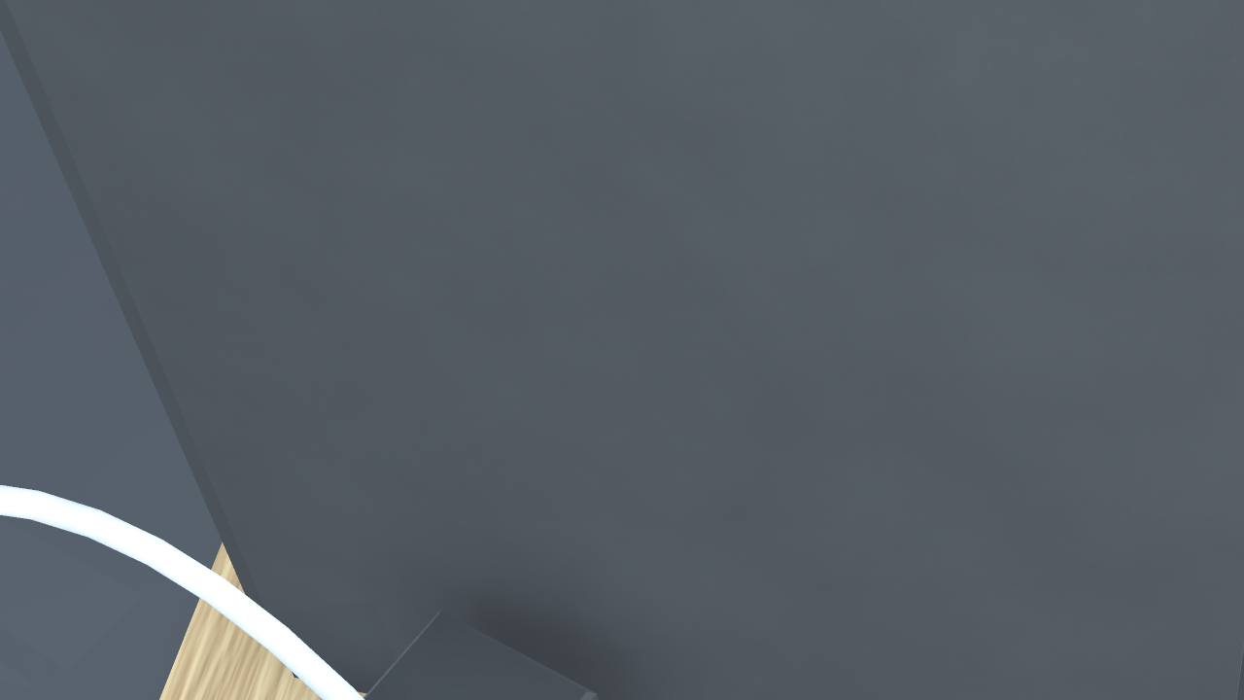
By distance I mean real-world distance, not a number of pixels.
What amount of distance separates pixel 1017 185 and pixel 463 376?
180 millimetres

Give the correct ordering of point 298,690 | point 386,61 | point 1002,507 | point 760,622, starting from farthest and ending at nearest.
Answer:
point 298,690 → point 760,622 → point 1002,507 → point 386,61

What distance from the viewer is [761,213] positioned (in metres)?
0.49

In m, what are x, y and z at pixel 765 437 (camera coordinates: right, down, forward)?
(0.038, 0.023, 0.554)

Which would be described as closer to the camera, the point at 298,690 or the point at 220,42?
the point at 220,42

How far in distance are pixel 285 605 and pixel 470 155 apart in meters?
0.25

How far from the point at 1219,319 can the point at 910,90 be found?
0.290 ft

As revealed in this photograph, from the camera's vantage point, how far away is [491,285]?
1.788 ft

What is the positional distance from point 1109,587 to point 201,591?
0.26 metres

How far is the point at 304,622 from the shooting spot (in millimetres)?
709

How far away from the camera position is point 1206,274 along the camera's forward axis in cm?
46.1

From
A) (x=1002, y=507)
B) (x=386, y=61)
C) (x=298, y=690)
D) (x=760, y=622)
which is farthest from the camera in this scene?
(x=298, y=690)

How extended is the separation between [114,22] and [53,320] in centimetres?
38.7

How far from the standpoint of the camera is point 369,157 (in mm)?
524

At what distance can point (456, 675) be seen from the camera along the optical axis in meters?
0.64

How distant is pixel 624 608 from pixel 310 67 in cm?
20.9

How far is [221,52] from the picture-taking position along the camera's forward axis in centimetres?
51.4

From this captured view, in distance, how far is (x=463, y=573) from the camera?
65.2 centimetres

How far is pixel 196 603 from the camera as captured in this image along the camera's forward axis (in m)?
0.77

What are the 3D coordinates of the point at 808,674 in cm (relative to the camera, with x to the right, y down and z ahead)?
(5.6, 9.7, 63.0)

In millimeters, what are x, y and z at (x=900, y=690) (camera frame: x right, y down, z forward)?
(82, 100, 620)

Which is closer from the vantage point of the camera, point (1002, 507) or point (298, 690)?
point (1002, 507)
